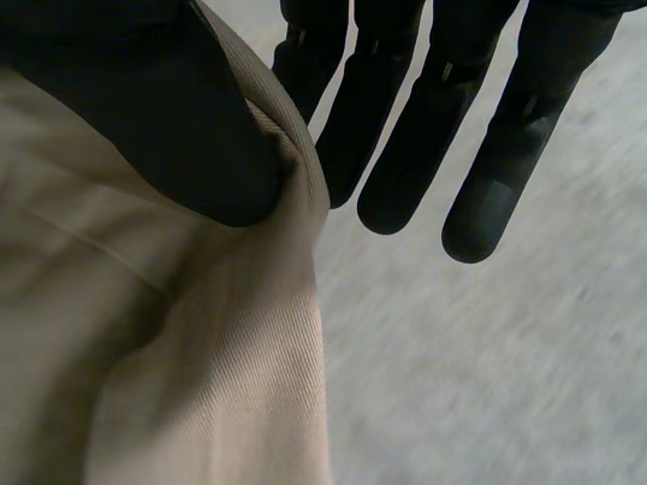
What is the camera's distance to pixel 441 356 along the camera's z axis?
0.524 metres

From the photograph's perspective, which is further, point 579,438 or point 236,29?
point 236,29

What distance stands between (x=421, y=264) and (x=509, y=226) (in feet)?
0.350

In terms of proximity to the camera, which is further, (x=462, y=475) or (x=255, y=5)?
(x=255, y=5)

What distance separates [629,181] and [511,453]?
0.326m

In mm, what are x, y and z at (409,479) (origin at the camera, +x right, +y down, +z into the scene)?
(94, 258, 511)

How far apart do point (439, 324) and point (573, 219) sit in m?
0.189

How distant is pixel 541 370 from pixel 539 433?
0.067 metres

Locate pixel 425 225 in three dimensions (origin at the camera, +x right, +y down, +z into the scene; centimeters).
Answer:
(11.7, -1.9, 54.8)

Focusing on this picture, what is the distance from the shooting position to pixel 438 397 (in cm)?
51.9

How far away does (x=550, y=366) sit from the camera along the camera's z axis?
50.8cm

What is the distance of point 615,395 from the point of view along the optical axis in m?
0.495

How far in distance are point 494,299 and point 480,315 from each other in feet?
0.081

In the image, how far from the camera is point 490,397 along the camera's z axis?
1.678 ft

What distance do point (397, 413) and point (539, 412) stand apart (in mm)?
151

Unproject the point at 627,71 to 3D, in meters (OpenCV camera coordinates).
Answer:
(0.350, -0.197, 0.542)

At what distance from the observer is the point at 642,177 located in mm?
523

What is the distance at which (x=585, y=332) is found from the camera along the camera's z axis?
1.666 ft

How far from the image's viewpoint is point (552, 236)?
20.73 inches

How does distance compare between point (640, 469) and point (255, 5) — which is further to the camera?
point (255, 5)

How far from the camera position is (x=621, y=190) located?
1.718 ft
